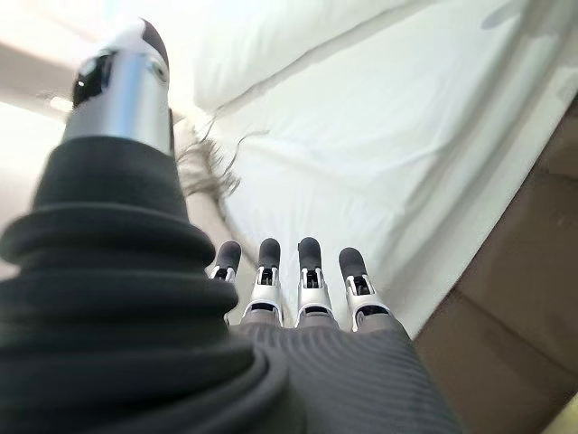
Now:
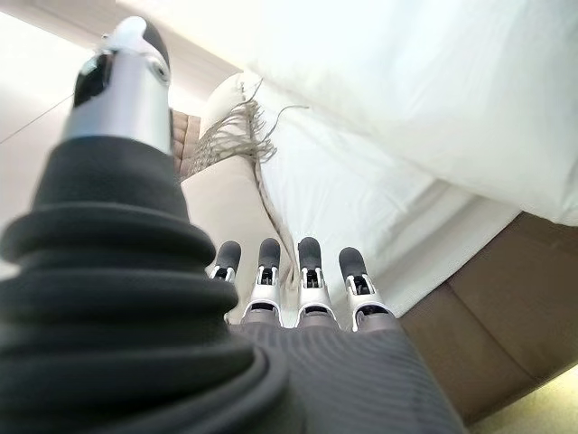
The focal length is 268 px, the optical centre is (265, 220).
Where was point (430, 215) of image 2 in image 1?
[427, 213]
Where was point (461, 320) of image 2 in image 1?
[481, 324]
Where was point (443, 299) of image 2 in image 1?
[456, 305]
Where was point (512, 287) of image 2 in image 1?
[526, 276]
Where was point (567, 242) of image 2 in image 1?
[568, 217]
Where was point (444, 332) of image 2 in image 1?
[467, 341]
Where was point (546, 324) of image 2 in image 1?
[574, 306]
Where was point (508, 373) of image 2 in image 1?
[547, 372]
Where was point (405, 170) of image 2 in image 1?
[392, 170]
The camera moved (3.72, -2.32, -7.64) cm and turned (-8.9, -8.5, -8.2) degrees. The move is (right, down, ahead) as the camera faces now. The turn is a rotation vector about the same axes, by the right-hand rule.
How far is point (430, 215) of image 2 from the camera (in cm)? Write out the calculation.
Same point in image 1: (427, 213)
Lens distortion: small
Without the rotation = (427, 213) rotated by (8.9, 8.5, 8.2) degrees = (492, 197)
Shift in x = 492 - 430 = 62 px
Pixels from centre = 492 - 265 = 227 px
Depth = (focal length * move right - pixels from centre * move ahead) / shift = (268 * 3.72 - 227 * (-7.64)) / 62 = (996.96 - (-1734.28)) / 62 = 2731.24 / 62 = 44.1 cm
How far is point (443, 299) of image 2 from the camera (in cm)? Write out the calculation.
Same point in image 1: (456, 305)
Lens distortion: small
Without the rotation = (456, 305) rotated by (8.9, 8.5, 8.2) degrees = (499, 299)
Shift in x = 499 - 443 = 56 px
Pixels from centre = 499 - 265 = 234 px
Depth = (focal length * move right - pixels from centre * move ahead) / shift = (268 * 3.72 - 234 * (-7.64)) / 56 = (996.96 - (-1787.76)) / 56 = 2784.72 / 56 = 49.7 cm
